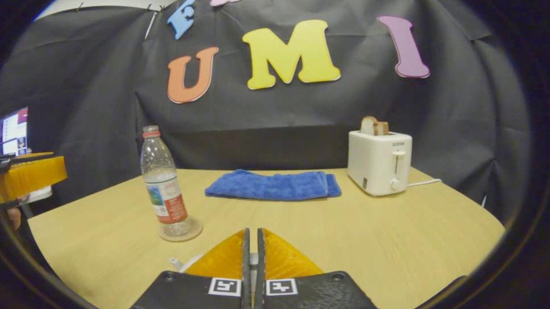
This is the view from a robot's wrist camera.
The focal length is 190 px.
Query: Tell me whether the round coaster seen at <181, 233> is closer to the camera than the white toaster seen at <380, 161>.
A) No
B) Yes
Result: B) Yes
